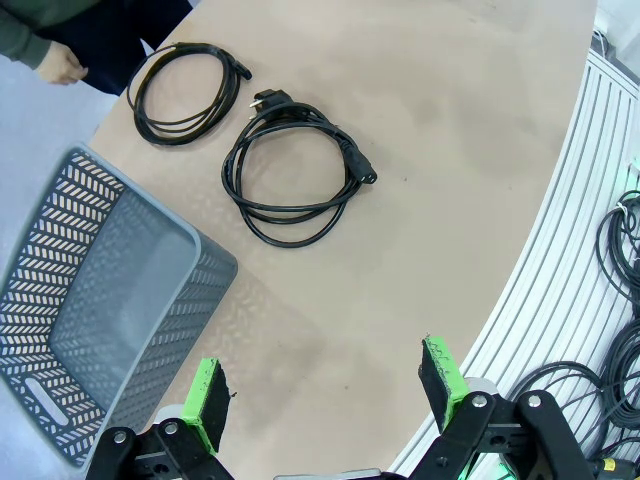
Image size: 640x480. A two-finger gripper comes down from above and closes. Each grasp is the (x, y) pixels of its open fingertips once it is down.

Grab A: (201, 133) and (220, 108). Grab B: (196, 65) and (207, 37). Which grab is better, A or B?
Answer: B

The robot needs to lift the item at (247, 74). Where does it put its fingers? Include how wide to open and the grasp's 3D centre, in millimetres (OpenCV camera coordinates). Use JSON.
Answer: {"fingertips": [[217, 71], [239, 56]], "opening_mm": 38, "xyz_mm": [-118, -254, 449]}

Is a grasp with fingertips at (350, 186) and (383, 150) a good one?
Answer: No

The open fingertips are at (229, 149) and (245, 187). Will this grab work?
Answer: No

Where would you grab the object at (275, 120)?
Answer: [[301, 147], [334, 114]]

